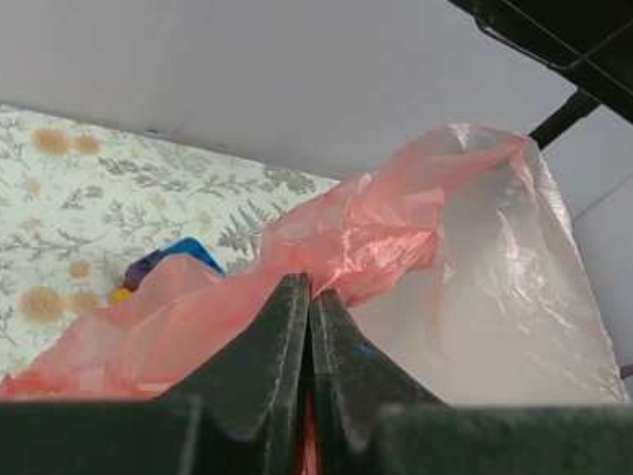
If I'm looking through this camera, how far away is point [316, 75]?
30.1 in
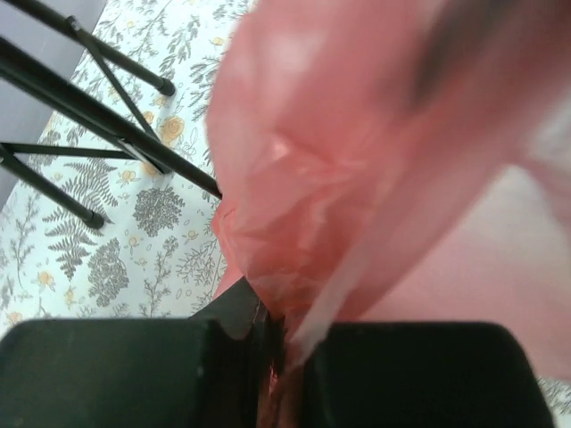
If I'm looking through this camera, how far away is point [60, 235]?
16.3 in
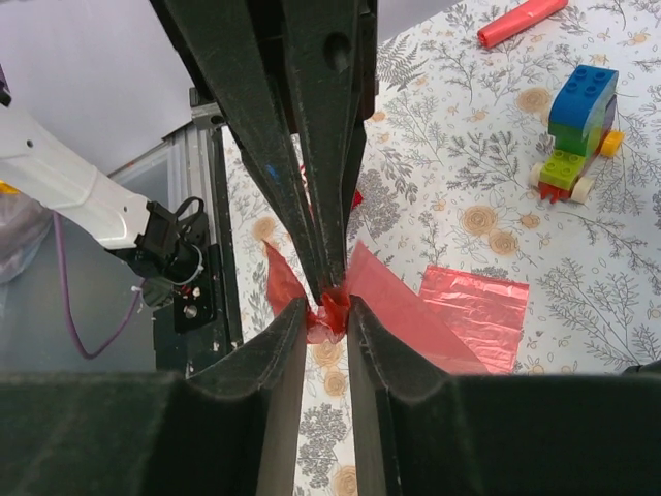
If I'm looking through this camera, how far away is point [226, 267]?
24.0 in
